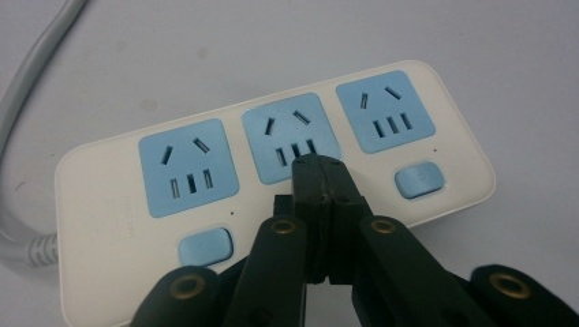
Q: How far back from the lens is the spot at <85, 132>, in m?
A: 0.152 meters, roughly.
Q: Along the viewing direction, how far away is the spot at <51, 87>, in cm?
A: Looks like 16.0 centimeters.
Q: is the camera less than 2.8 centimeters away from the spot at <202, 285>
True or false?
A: false
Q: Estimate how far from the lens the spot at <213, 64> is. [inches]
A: I'd estimate 6.7 inches.
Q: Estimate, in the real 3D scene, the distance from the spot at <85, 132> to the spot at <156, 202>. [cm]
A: Just about 7.6 centimeters.
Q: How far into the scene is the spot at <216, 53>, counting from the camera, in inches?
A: About 6.8 inches.
